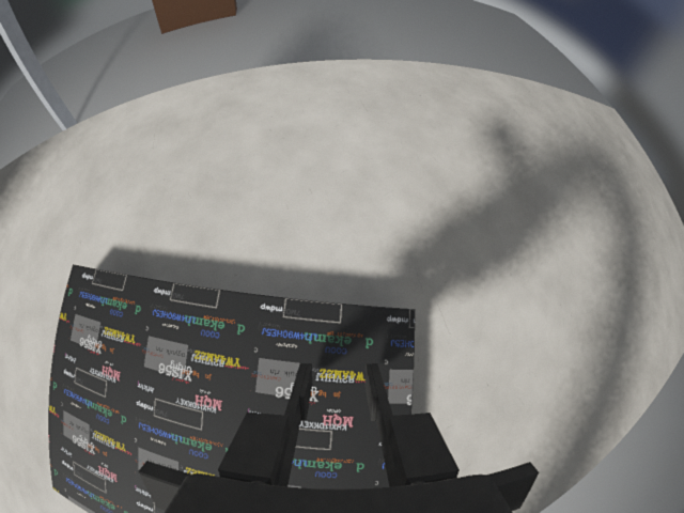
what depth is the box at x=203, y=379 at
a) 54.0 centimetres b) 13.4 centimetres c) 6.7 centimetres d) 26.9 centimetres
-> b
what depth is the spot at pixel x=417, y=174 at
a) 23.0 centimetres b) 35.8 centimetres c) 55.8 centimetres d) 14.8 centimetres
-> a
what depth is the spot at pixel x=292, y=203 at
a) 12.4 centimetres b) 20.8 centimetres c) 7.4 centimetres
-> b
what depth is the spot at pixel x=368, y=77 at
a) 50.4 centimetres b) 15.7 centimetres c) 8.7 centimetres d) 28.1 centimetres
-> d
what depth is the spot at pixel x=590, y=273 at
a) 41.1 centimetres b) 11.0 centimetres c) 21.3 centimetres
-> c
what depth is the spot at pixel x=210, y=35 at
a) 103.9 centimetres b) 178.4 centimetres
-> b
